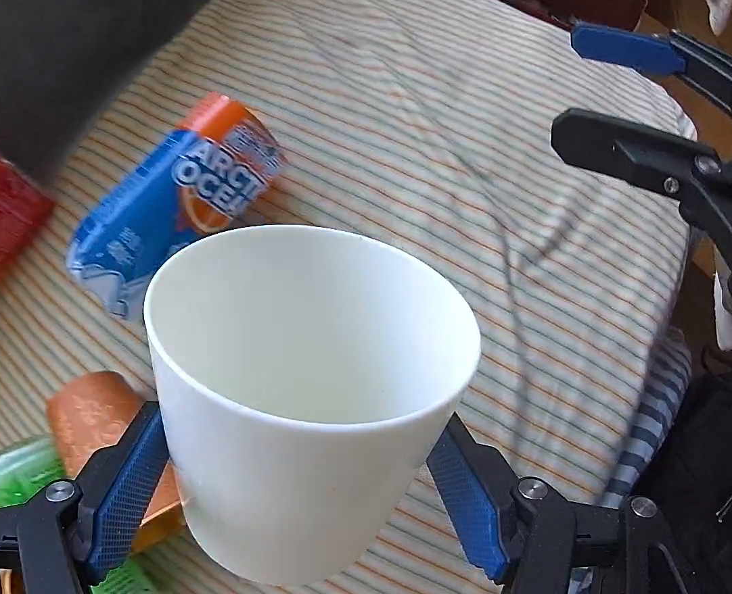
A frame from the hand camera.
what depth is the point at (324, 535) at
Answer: 8.9 centimetres.
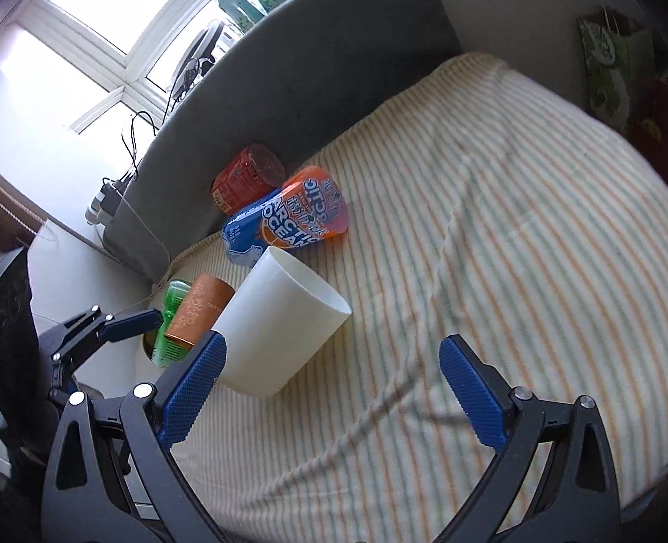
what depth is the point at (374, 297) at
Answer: 18.9 centimetres.
